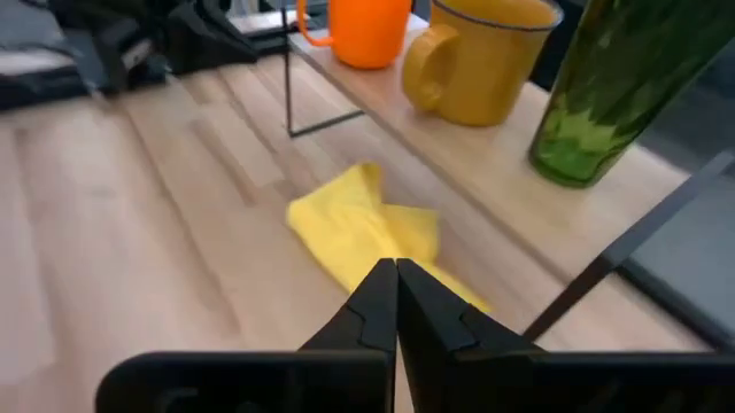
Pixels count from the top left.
(1) Which of these is closer to the viewer: the surface at [298, 246] or the surface at [208, 124]?
Solution: the surface at [298, 246]
(2) please estimate depth for the surface at [93, 124]
Solution: 0.521 meters
(3) Could you estimate how far the surface at [84, 194] is from the camera?
Solution: 0.437 meters
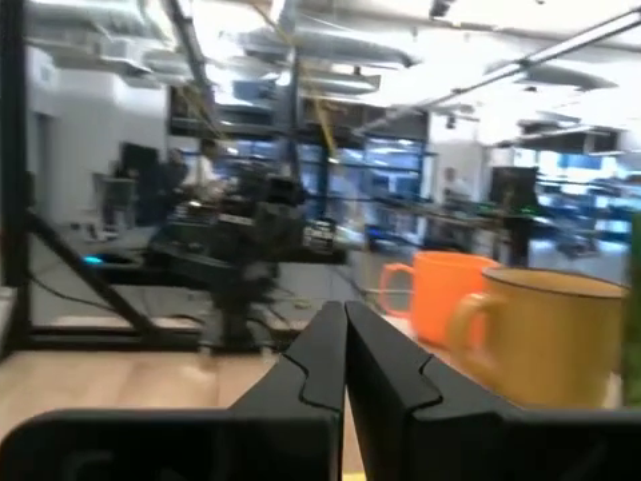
(4) Which of these is closer to the viewer: the surface at [108, 51] or the surface at [429, 390]?
Solution: the surface at [429, 390]
(5) please estimate depth for the surface at [106, 374]
Solution: 0.643 meters
(6) Could you estimate how far the surface at [478, 372] is from the camera?
Solution: 0.354 meters
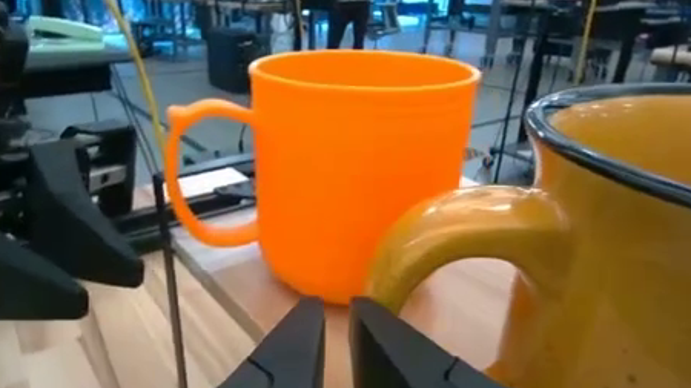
(7) Which of these is closer to the viewer: the surface at [157, 48] or the surface at [677, 158]?
Solution: the surface at [677, 158]
(8) please estimate depth for the surface at [535, 223]
Solution: 0.126 meters
(9) Could you estimate how far the surface at [380, 344] is from the camera?
Solution: 0.084 meters
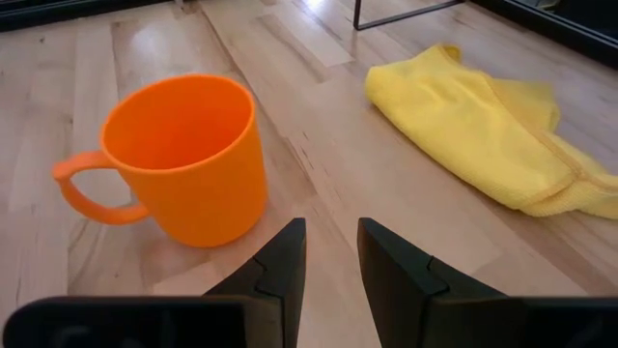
(10) Which of these is closer to the viewer: the surface at [289, 113] or the surface at [557, 195]?
Solution: the surface at [557, 195]
(11) please estimate depth for the surface at [503, 134]
Solution: 0.246 meters
(12) Could you estimate how far the surface at [75, 212] is from the camera?
Solution: 0.247 meters
